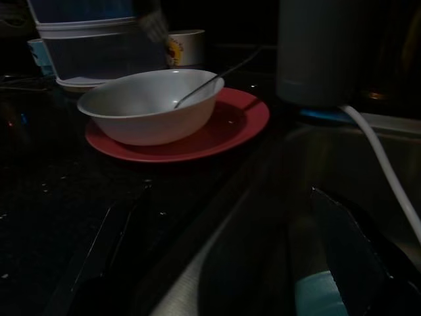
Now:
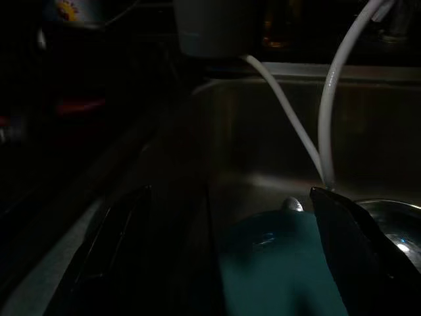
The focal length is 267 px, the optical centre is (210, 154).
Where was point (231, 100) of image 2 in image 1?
[323, 147]
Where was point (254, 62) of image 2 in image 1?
[353, 112]
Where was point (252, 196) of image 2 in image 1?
hidden
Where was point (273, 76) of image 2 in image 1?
[373, 128]
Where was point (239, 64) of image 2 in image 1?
[335, 113]
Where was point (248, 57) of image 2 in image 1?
[348, 108]
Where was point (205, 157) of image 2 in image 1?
[289, 199]
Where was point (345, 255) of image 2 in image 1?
on the gripper
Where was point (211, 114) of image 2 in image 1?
[301, 159]
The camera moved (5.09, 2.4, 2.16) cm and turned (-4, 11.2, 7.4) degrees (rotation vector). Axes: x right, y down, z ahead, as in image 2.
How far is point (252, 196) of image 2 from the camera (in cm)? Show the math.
In image 1: hidden, so can't triangulate
Depth by eye: about 41.2 cm
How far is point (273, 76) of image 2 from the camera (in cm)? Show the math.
In image 1: (373, 128)
Lens distortion: small
Without the rotation = (373, 128) rotated by (4, -11.2, -7.4) degrees = (304, 96)
Parallax in x = 304 - 273 = 31 px
Pixels from centre = 304 - 210 = 94 px
Depth = (focal length * move right - pixels from centre * move ahead) / parallax = (267 * 5.09 - 94 * 2.16) / 31 = (1359.03 - 203.04) / 31 = 1155.99 / 31 = 37.3 cm
